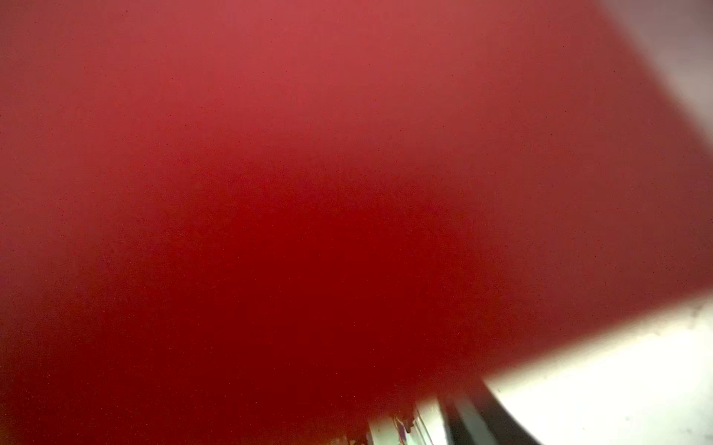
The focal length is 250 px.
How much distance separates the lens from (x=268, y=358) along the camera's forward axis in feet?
0.292

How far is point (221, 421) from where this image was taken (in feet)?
0.279

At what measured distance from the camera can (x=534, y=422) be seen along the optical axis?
14.9 centimetres

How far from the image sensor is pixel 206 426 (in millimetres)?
85

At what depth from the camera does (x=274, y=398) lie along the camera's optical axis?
0.085 meters

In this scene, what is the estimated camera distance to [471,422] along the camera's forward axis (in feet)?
0.201

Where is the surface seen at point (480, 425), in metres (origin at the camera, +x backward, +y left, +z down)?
(-0.060, -0.031, 0.046)

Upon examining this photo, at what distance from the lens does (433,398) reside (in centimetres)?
8.5

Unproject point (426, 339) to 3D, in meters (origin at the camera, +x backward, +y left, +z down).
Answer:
(-0.090, -0.027, 0.041)

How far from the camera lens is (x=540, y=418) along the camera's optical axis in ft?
0.475

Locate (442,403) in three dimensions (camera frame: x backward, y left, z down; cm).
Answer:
(-8.2, -2.9, 5.7)

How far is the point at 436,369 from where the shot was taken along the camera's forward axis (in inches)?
3.28
